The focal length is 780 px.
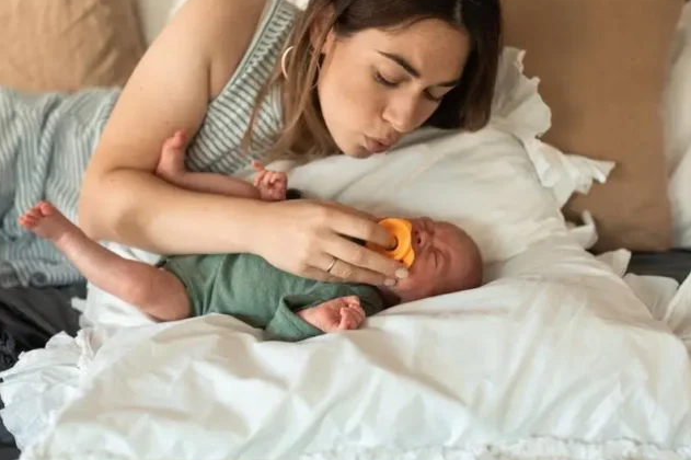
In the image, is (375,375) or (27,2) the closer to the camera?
(375,375)

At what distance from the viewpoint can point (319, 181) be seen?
4.10 ft

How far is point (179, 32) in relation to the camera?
1.18 meters

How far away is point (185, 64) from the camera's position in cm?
117

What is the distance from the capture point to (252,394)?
34.0 inches

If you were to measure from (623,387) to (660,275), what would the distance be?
17.4 inches

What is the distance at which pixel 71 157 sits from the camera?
135cm

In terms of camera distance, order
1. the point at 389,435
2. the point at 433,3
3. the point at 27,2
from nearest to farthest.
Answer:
the point at 389,435 → the point at 433,3 → the point at 27,2

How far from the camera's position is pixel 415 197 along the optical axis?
4.04ft

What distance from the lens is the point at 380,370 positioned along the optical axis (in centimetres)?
88

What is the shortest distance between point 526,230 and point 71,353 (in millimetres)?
692

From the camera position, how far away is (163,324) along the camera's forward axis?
993 mm

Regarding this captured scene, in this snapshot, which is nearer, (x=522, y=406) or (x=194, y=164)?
(x=522, y=406)

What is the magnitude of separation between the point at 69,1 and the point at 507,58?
0.85m

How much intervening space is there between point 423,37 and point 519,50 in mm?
333

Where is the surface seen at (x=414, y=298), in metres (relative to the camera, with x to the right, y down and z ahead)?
(0.10, 0.10, 1.13)

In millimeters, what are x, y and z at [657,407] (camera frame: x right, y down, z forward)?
(364, 208, 897)

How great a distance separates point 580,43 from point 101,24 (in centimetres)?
92

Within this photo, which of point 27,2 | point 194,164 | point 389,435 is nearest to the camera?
point 389,435

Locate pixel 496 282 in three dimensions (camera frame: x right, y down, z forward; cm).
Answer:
(21, 7, 105)

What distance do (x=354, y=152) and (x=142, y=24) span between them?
0.76 metres

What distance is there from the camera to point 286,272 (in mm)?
1080

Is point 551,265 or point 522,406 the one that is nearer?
point 522,406
